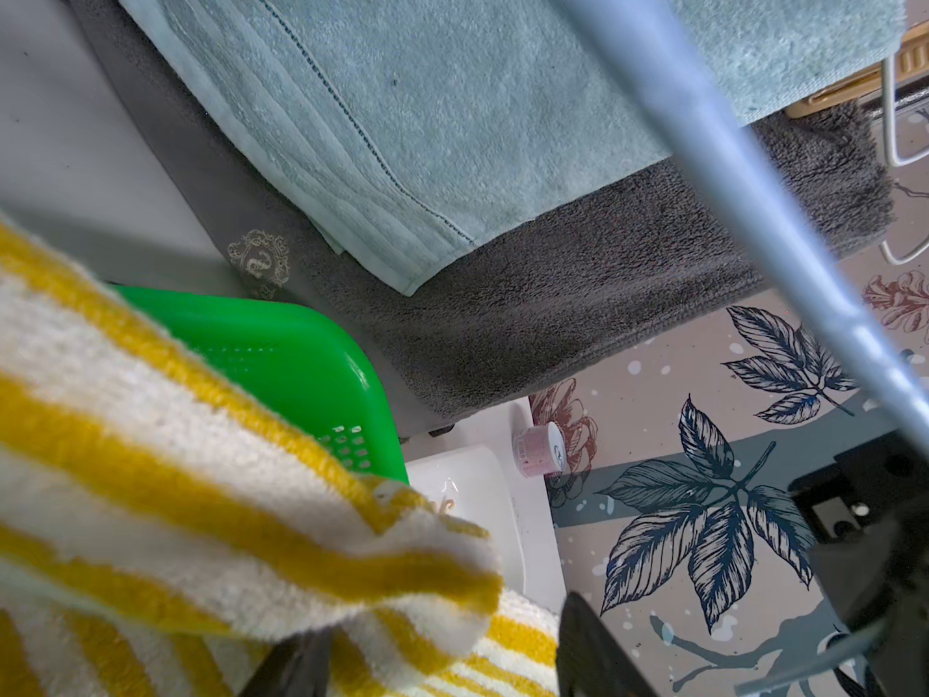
Query: Estimate how far the tan clothespin sits to the left or right of the gripper tips. I need it in centimetres. Count right as positive.
Result: 20.8
Query: What is the forward (approach-axis) distance from the jaw tips to the dark grey towel located at 625,263 in centimetres?
Result: 20.6
Query: Is the light blue towel located at 426,108 on the gripper's line, within 4 centimetres?
Result: No
